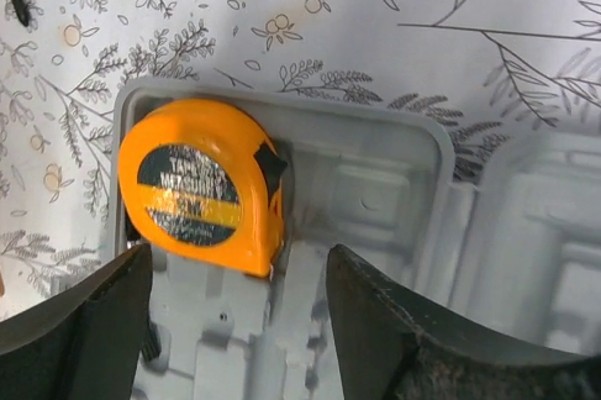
Question: Ignore everything else; how wide is the tape measure, in millimeters?
Answer: 60 millimeters

Question: how far away is the tape measure from the camera in this shot
(Unit: millimeters)
Answer: 160 millimeters

